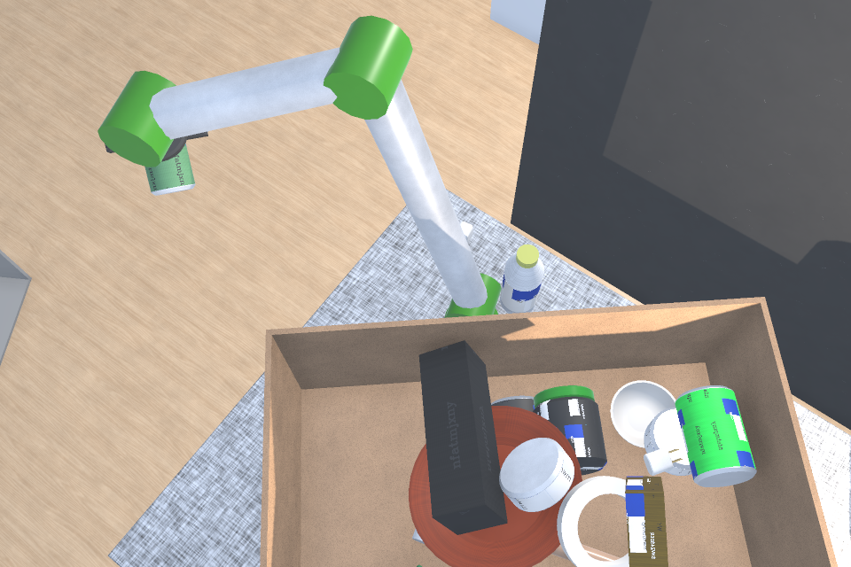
Q: Depth to the box at (460, 440), please. Report lengths in cm. Answer in JSON.
A: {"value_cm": 90.6}
Q: Can you tell if the bowl at (638, 408) is more than 50 centimetres away from the camera? Answer in JSON.
A: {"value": true}
Q: In three-dimensional space, how far apart are the plug at (659, 461) and the can at (714, 437) in cm? Answer in JSON.
A: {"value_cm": 7.8}
Q: I'm trying to figure out if the can at (714, 437) or point (658, 366) is closer to the camera. Which? Answer in JSON.
A: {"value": "can at (714, 437)"}
Q: Which one is closer to the lens, the plug at (659, 461) or point (503, 308), in this image? Answer in JSON.
A: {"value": "plug at (659, 461)"}
Q: Between point (220, 523) and point (348, 5), which is further from where the shot was taken? Answer in JSON.
A: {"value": "point (348, 5)"}
